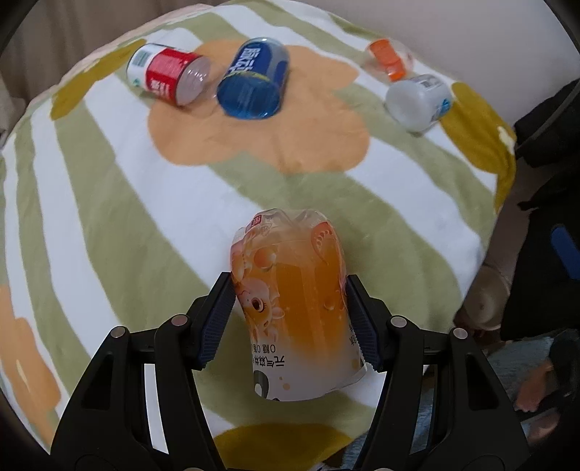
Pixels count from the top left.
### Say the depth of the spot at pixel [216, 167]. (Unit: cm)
That's 18.1 cm.

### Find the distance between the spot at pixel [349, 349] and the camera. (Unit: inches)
Somewhere near 3.6 in.

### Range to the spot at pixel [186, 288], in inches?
Close to 5.7 in.

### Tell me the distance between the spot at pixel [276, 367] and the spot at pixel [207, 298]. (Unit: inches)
I get 1.7 in.

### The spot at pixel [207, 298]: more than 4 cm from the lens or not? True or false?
true

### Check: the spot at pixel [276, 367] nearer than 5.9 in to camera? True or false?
true

